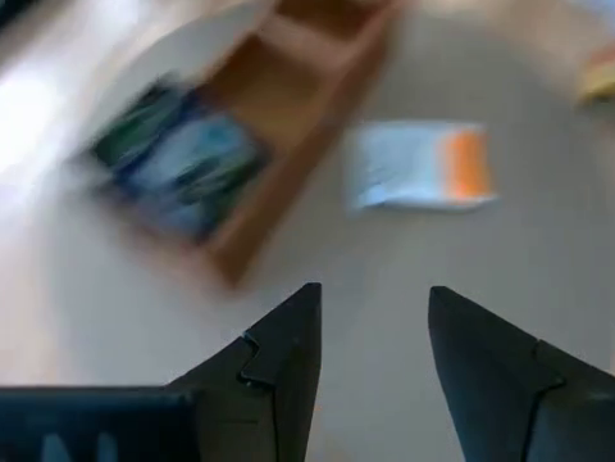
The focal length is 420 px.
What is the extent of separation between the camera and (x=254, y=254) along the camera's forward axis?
24.8 centimetres

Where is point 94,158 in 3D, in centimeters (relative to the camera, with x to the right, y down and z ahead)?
(-10.4, -3.6, 21.4)

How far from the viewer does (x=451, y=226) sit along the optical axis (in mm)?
258

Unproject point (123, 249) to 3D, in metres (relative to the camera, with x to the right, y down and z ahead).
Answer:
(-0.111, 0.011, 0.262)

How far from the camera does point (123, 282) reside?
253 mm

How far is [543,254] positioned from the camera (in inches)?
9.73

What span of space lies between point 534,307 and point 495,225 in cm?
5.6

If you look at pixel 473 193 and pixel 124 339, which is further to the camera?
pixel 473 193

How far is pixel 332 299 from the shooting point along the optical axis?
242 millimetres

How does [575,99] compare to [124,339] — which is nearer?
[124,339]

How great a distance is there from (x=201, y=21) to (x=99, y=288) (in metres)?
0.230

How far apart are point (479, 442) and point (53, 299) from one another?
25.0cm

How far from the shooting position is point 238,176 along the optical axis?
226 millimetres

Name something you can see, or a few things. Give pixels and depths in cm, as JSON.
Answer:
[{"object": "tray", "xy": [281, 90], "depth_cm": 30.6}]

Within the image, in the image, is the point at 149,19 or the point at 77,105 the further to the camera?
the point at 149,19

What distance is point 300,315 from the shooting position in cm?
8.5

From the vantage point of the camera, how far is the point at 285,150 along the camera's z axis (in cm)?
23.0

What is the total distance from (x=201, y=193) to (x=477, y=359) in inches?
6.59
